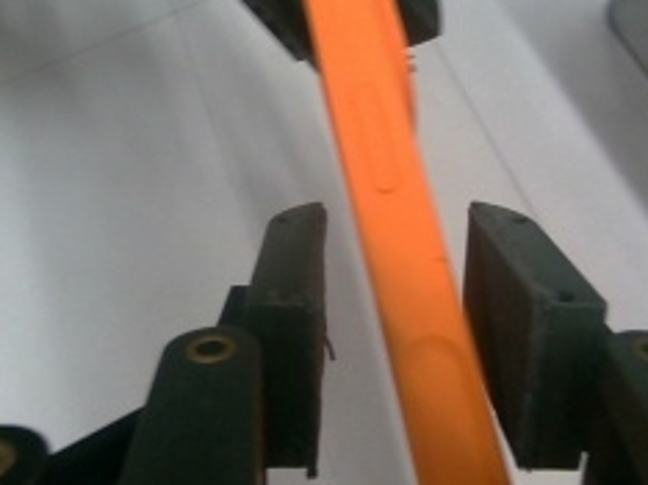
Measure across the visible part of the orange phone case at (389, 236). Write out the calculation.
Real size ~ 1.1 cm
Edges: (363, 243), (438, 225)
Apparent size = sqrt((438 - 363)**2 + (243 - 225)**2) = 77 px
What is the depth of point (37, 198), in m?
0.236
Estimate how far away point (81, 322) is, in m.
0.214
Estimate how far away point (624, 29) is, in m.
0.221
